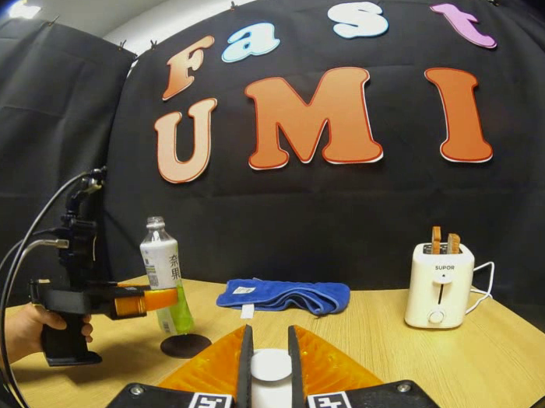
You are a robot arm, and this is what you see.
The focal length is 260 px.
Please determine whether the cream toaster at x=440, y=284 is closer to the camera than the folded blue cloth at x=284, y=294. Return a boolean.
True

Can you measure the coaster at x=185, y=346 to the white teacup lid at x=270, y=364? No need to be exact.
36cm.

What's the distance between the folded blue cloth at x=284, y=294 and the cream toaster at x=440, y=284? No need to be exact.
34cm.

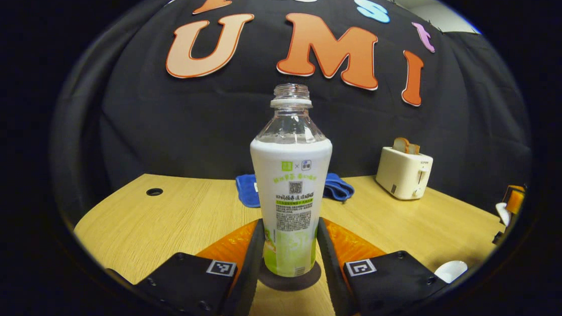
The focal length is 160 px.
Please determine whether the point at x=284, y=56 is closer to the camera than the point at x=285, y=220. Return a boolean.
False

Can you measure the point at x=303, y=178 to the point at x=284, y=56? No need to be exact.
45cm.

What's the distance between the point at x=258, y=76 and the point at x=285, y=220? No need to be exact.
43cm.

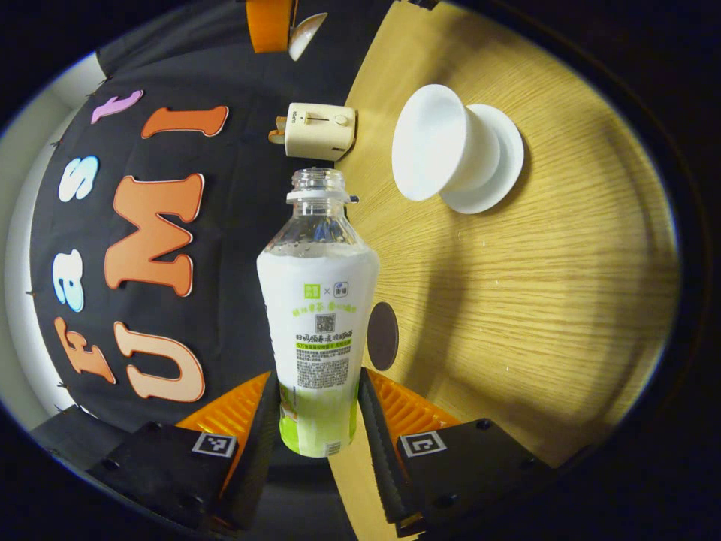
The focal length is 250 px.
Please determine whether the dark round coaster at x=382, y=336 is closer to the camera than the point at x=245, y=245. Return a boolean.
True

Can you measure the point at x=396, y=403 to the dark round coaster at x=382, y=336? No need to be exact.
23cm.

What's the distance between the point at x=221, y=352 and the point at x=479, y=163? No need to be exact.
67cm.

